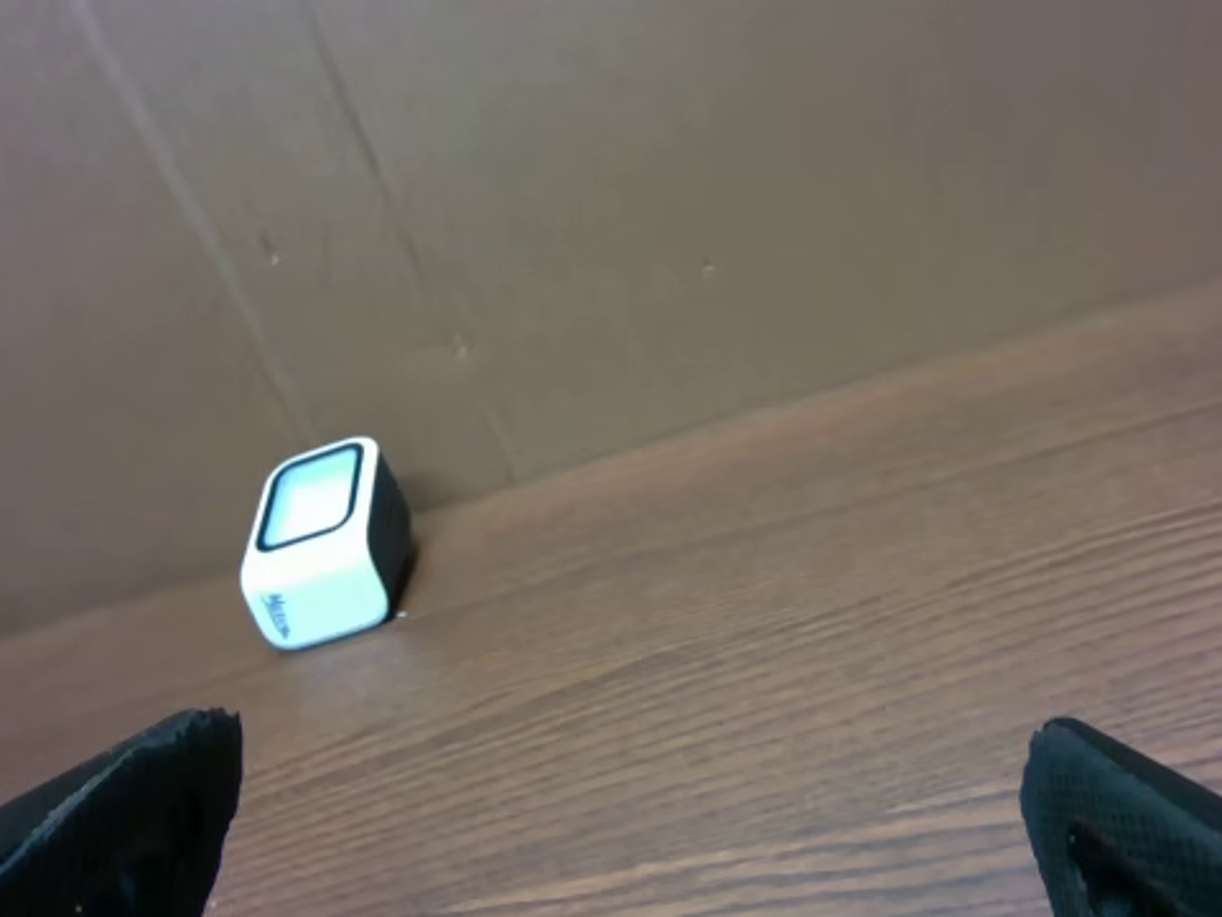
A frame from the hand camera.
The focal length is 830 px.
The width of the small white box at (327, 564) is 11.1 centimeters.
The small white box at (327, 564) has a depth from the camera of 50.6 centimeters.
